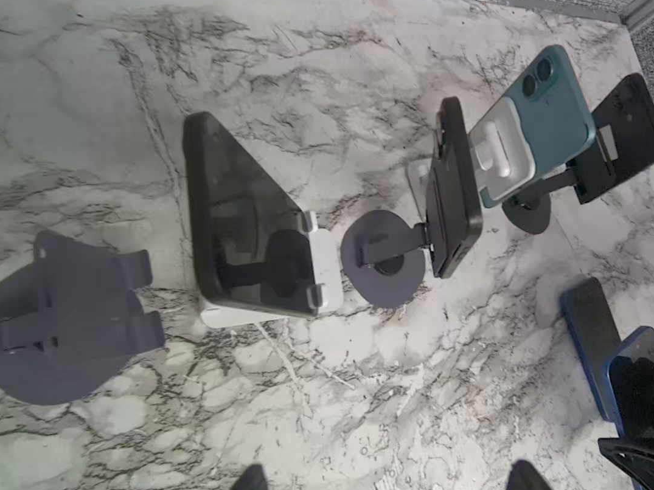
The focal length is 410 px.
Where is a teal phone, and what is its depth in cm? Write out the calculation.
Position in the image: (545, 93)
Edges: (526, 67), (564, 163)
Size in pixels = √((564 − 526)² + (163 − 67)²) = 103 px
Real size ≈ 7.1 cm
Distance from the camera = focal length × real size / size in pixels = 410 × 7.1 / 103 = 28.3 cm
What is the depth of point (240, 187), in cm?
17.9
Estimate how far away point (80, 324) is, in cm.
19.3
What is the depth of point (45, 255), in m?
0.180
